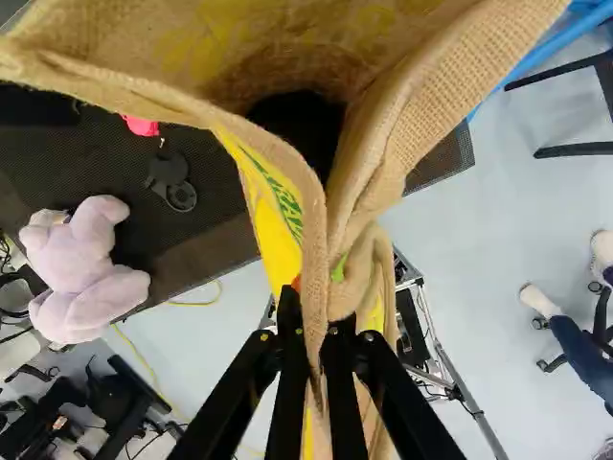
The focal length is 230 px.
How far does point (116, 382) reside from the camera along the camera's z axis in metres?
1.491

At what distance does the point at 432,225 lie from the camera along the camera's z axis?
46.57 inches

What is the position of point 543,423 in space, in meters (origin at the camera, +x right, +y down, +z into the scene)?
(1.737, 1.392, 1.624)

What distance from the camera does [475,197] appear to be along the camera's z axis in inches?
44.63

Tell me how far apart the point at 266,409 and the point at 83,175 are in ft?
5.801

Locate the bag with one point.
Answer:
(279,205)

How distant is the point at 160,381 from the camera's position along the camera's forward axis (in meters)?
1.554

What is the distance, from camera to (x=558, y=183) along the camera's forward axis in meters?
1.099

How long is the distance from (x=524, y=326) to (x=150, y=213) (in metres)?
1.955

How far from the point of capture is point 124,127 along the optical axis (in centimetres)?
46.0

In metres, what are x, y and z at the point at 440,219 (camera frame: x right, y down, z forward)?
(0.648, -0.100, 1.174)

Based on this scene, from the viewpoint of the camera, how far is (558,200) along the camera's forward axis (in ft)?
3.698

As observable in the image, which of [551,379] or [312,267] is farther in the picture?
[551,379]

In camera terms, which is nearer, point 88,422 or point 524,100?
point 524,100

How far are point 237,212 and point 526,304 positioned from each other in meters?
1.699

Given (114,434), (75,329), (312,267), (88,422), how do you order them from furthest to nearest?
1. (88,422)
2. (114,434)
3. (75,329)
4. (312,267)

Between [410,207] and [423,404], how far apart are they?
1177mm

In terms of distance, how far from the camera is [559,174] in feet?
3.563
